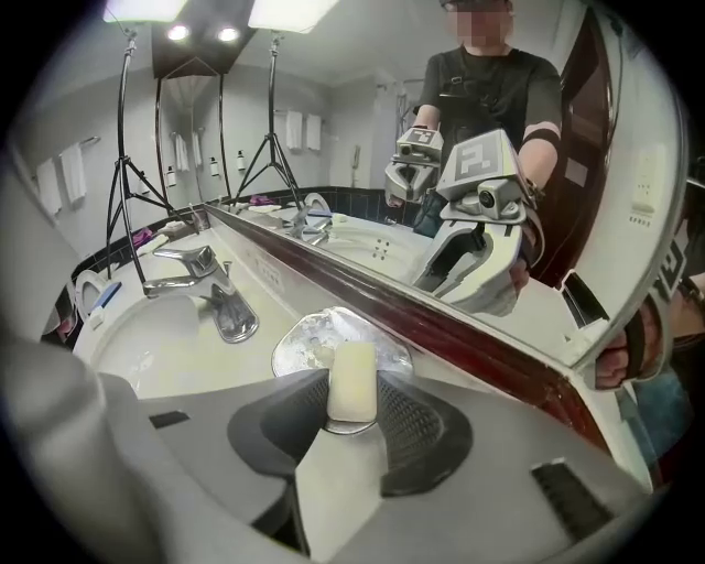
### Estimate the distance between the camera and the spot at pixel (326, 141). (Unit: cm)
146.6 cm

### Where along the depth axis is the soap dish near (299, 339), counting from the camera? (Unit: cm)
13.7 cm

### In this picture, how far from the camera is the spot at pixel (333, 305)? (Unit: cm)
16.9 cm

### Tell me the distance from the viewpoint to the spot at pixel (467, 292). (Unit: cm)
11.9 cm

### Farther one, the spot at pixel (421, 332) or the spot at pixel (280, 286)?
the spot at pixel (280, 286)

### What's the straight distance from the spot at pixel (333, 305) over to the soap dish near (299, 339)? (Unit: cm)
4.9 cm

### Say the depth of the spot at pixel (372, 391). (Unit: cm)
10.3 cm

